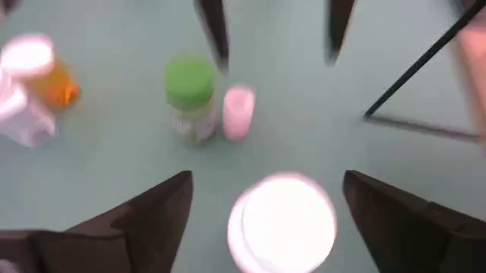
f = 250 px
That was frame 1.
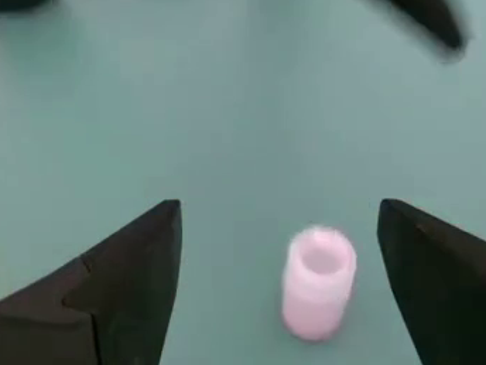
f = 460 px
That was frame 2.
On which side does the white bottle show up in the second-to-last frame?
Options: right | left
left
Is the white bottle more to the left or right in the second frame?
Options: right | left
right
